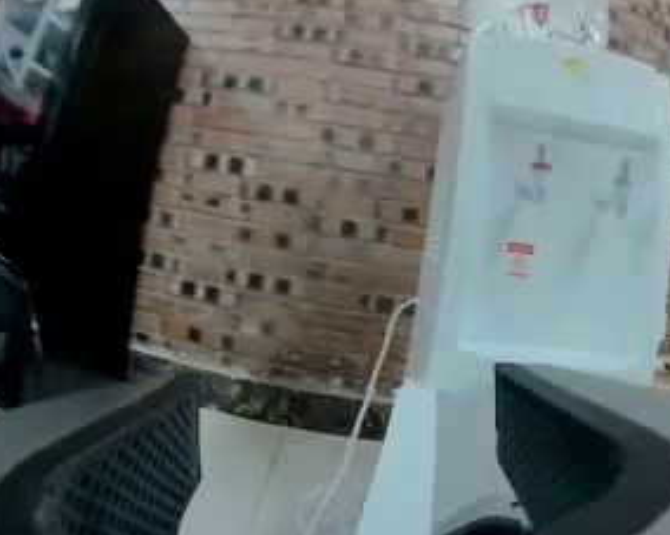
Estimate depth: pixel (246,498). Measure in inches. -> approx. 27.0 inches
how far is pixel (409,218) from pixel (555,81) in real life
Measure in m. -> approx. 0.587 meters
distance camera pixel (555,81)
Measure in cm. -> approx. 34.6 centimeters
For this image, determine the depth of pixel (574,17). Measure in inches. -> approx. 15.1 inches
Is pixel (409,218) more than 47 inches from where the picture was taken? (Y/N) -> N
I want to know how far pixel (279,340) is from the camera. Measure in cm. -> approx. 97.9 centimeters
